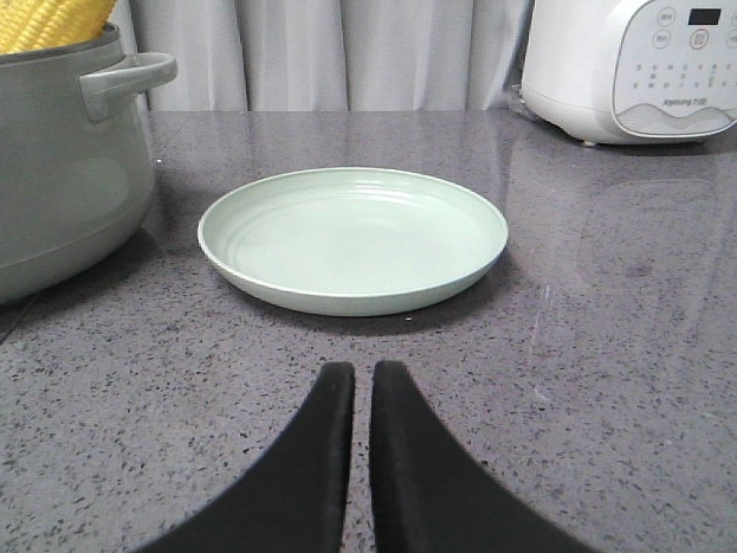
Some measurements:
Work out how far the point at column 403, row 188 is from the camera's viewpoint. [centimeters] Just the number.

45.5

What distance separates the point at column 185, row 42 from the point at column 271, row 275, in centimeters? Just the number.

48.7

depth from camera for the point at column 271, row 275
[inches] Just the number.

14.3

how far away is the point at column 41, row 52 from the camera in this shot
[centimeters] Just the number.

28.8

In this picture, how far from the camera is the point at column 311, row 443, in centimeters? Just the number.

8.6

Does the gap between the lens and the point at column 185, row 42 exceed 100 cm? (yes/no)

no

